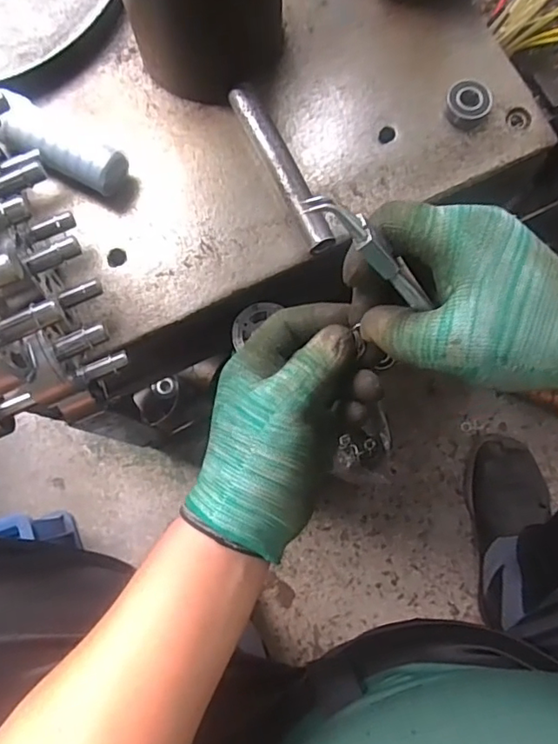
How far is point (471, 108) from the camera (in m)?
0.410
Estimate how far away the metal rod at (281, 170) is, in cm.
40.2
